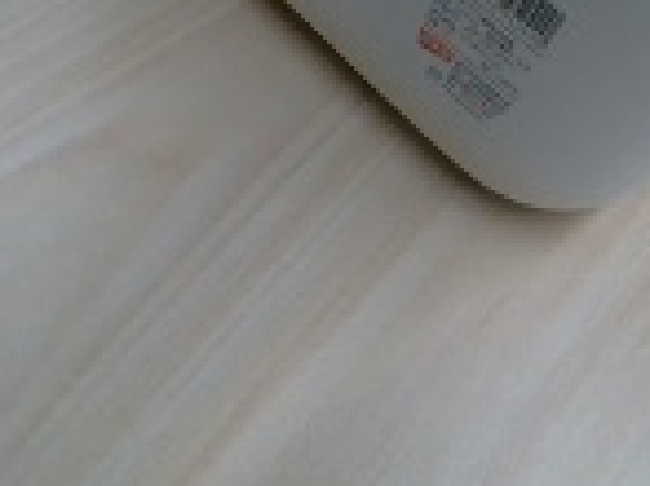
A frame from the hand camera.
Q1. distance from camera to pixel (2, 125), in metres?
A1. 0.210 metres

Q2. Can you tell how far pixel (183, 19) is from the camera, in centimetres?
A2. 24.2 centimetres

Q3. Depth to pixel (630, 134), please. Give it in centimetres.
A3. 20.7 centimetres

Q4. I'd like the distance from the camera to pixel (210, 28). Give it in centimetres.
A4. 24.4 centimetres

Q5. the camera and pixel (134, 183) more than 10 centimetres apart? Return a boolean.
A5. true

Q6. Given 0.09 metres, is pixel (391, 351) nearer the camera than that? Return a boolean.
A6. false

